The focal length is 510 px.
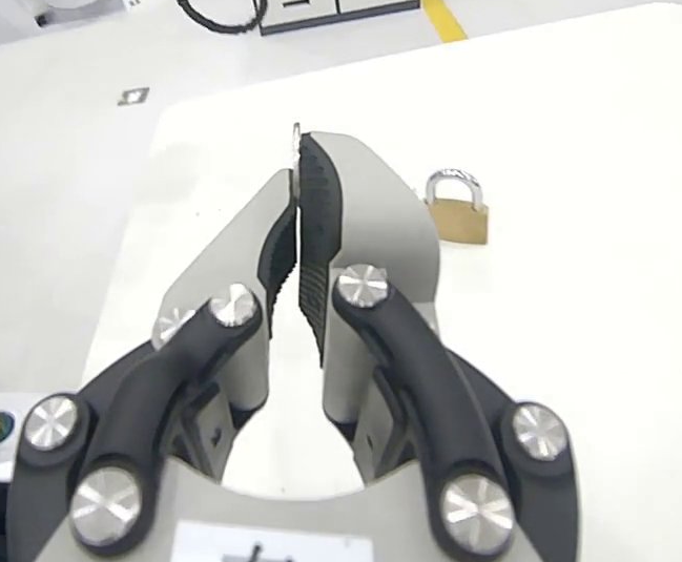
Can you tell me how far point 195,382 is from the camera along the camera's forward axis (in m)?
0.082

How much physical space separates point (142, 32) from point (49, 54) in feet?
1.920

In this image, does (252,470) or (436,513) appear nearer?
(436,513)

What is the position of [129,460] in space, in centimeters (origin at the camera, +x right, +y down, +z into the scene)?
(-2.8, 2.4, 7.0)

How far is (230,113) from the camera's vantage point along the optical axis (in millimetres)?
532

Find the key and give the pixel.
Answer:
(294, 136)

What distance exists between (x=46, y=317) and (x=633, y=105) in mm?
1389

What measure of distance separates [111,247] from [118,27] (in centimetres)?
181.7

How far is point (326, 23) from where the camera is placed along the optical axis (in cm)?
207.1

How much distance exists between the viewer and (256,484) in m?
0.291

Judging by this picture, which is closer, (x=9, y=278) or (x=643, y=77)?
(x=643, y=77)

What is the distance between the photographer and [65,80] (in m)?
2.192

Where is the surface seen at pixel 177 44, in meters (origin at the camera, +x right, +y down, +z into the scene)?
(-0.776, -1.141, 2.209)

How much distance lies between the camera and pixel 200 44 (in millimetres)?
2161

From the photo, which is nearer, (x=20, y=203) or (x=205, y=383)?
(x=205, y=383)

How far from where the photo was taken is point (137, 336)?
364mm

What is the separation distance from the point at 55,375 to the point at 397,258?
1332mm

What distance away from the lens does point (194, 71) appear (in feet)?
6.539
